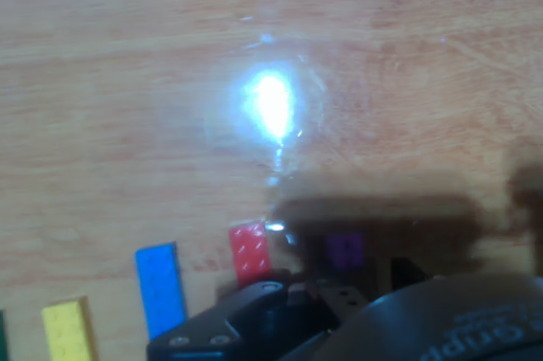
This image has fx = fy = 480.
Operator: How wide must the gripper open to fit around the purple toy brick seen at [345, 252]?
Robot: Maybe 0.6 inches.
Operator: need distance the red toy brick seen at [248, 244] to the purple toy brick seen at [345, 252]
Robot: The distance is about 1.8 inches.
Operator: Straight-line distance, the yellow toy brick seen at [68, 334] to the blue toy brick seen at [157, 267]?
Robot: My estimate is 1.9 inches.
